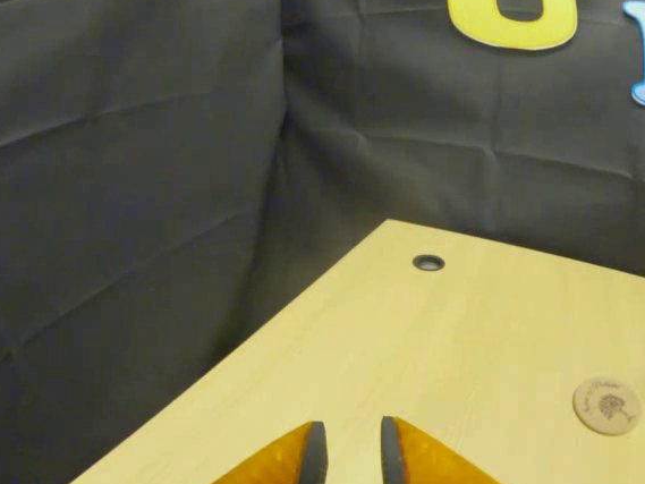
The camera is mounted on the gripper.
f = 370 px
Query: How far back from the lens is point column 604, row 413?
Result: 0.267 m or so.
Query: Of point column 232, row 446 and point column 320, row 362, which lies nearer to the camera?
Result: Point column 232, row 446 is closer.
Query: What's the depth of point column 180, row 443 in this frame?
Result: Its depth is about 0.280 m.
